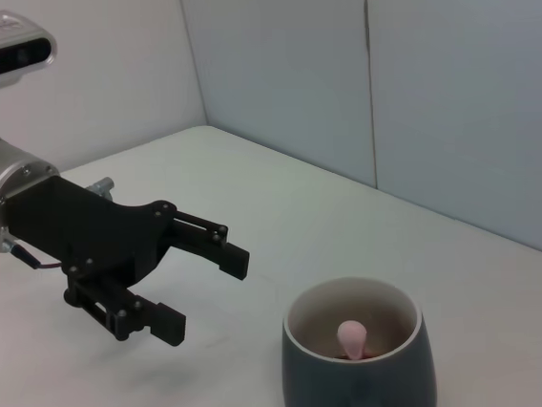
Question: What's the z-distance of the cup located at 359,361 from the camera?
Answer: 303 mm.

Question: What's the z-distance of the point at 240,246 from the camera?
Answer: 583 mm.

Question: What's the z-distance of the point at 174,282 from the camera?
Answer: 540 mm.

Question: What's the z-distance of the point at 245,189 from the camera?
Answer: 700 mm.

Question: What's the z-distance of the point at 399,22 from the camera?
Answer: 526 mm.

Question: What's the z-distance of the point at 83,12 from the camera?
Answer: 783 mm.

